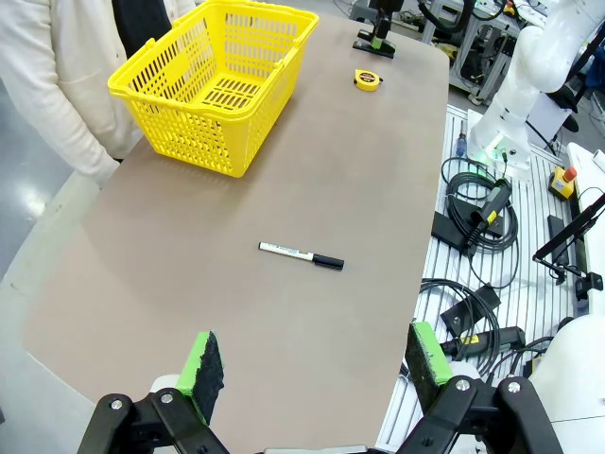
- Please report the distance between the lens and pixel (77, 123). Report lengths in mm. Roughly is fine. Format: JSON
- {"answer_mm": 506}
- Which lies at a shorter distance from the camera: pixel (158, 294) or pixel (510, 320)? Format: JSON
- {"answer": "pixel (158, 294)"}
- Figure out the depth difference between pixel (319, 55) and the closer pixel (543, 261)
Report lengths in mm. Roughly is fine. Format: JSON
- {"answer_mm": 141}
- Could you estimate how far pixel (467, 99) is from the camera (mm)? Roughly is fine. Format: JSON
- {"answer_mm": 2250}
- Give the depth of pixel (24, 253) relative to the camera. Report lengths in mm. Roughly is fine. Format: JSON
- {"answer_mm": 1389}
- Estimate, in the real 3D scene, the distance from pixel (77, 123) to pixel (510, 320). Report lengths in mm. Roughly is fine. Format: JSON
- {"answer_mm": 994}
